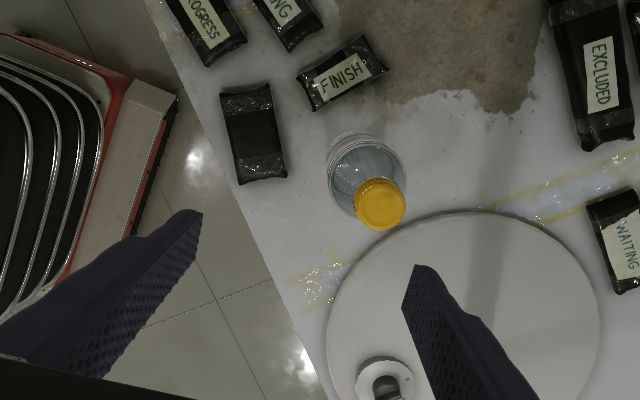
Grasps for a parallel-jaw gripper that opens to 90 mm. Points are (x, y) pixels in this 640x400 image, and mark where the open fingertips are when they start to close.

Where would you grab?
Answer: [[327, 44], [355, 100]]

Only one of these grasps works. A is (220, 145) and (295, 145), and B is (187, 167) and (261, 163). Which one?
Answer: A

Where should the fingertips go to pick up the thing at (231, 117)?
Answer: [[221, 140], [289, 128]]

